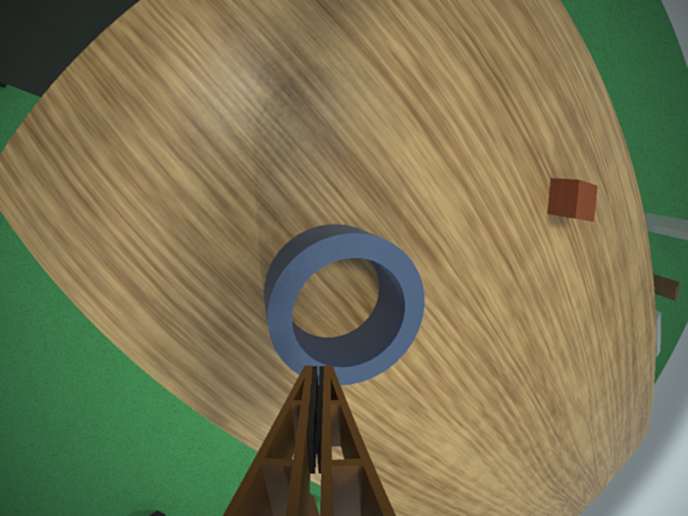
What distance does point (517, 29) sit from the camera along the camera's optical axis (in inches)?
9.79

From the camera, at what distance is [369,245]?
0.202m

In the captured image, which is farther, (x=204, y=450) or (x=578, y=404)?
(x=204, y=450)

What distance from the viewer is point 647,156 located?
65.61 inches

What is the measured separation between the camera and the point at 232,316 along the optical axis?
0.774ft

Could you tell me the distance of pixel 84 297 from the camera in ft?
0.653

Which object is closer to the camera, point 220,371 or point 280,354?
point 280,354

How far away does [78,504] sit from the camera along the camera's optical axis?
3.456 ft

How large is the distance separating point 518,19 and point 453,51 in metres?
0.110

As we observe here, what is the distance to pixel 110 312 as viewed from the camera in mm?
208

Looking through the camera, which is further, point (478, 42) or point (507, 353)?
point (507, 353)

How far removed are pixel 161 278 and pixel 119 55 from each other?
170mm

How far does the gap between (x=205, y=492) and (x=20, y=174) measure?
1.675m

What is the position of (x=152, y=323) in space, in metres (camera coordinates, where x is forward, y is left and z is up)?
(0.219, 0.145, -0.050)

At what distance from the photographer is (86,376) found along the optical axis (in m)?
0.982

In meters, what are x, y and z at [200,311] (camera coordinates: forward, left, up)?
(0.228, 0.107, -0.040)

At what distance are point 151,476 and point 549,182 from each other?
1.799 m
